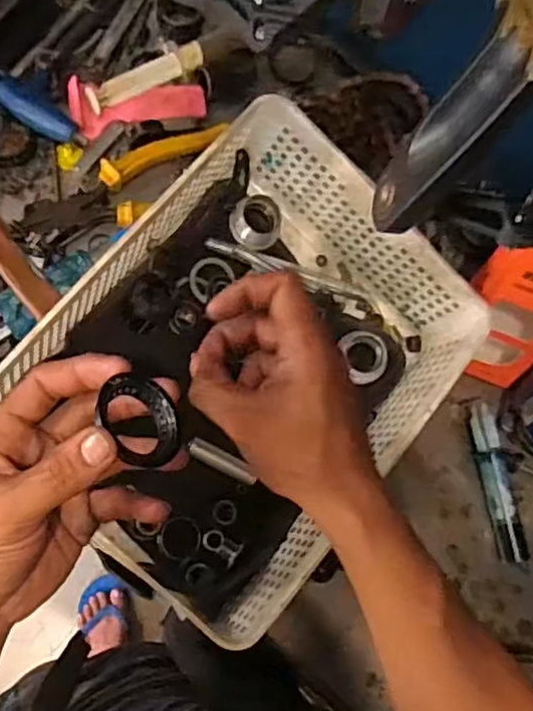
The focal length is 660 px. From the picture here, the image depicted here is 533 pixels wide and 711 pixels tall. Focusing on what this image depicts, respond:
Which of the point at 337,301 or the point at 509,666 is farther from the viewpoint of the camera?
the point at 337,301

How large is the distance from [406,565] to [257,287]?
170mm

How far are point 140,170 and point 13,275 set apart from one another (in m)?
0.15

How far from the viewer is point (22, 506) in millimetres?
283

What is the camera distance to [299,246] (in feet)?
1.97

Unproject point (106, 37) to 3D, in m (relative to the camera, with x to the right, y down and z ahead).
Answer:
(-0.147, -0.280, 0.635)

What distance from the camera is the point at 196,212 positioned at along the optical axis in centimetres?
54.9

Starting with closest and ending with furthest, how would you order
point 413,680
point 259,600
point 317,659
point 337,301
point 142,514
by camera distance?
point 142,514 → point 413,680 → point 259,600 → point 317,659 → point 337,301

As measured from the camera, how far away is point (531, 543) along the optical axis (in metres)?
0.59

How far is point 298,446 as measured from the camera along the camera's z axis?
35.3 centimetres

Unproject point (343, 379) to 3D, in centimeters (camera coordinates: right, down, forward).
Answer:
(4.2, 1.5, 38.6)

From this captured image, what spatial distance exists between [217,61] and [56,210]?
21.6 cm

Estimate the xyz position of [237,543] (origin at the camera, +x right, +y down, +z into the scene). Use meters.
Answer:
(-0.022, 0.143, 0.487)

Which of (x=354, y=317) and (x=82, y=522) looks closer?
(x=82, y=522)

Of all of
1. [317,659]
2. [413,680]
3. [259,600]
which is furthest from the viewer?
[317,659]

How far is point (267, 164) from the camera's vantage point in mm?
572

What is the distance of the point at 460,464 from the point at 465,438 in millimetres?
23

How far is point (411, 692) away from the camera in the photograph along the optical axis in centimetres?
35.5

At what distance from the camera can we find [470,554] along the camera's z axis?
0.58 m

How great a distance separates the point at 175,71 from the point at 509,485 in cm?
45.8

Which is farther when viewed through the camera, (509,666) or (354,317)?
(354,317)

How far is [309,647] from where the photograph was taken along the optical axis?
523 millimetres

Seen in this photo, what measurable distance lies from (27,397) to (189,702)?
243 mm
